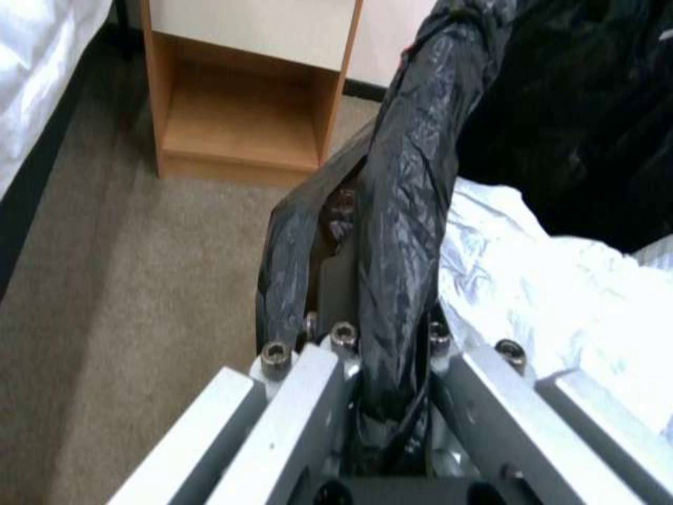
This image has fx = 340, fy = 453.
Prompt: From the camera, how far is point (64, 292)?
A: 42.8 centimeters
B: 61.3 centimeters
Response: B

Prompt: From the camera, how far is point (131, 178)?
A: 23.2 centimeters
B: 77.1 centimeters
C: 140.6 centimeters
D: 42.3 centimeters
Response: B

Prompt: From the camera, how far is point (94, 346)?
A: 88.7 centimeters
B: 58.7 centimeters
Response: B

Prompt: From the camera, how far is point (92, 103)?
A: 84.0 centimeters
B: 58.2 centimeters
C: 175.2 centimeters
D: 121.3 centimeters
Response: A

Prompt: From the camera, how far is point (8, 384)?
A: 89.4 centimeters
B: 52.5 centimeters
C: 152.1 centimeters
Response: B

